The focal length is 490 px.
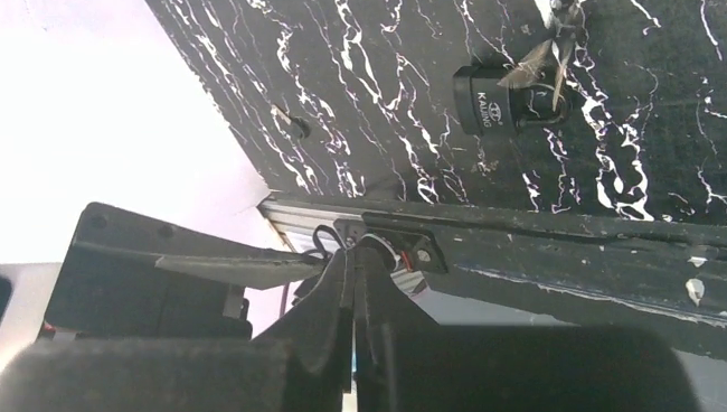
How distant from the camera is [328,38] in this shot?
48.9 cm

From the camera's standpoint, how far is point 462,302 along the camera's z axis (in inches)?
25.90

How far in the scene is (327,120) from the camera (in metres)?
0.59

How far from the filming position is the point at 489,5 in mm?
352

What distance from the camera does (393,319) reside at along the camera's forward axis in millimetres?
87

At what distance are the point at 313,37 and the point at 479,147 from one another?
0.21 metres

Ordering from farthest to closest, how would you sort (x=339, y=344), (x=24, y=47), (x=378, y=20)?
(x=24, y=47), (x=378, y=20), (x=339, y=344)

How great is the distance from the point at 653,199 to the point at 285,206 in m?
0.60

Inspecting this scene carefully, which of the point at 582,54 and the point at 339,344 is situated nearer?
the point at 339,344

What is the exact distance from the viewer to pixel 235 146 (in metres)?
0.82

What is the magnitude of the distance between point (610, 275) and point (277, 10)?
0.43 m

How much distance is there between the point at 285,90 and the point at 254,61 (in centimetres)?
5.5

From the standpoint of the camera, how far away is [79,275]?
217mm

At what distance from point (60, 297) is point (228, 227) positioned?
669mm

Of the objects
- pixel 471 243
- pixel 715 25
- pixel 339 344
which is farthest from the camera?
pixel 471 243

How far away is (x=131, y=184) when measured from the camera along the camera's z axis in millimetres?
761

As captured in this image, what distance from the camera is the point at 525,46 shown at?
1.163 feet

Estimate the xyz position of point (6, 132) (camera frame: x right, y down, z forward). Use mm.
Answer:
(-486, -100, 650)

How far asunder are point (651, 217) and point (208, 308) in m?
0.34

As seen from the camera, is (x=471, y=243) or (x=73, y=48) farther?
(x=73, y=48)

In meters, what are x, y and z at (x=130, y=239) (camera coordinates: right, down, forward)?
(-0.109, 0.015, 0.227)

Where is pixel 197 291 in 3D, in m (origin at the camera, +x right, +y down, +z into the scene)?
(-0.083, 0.043, 0.243)
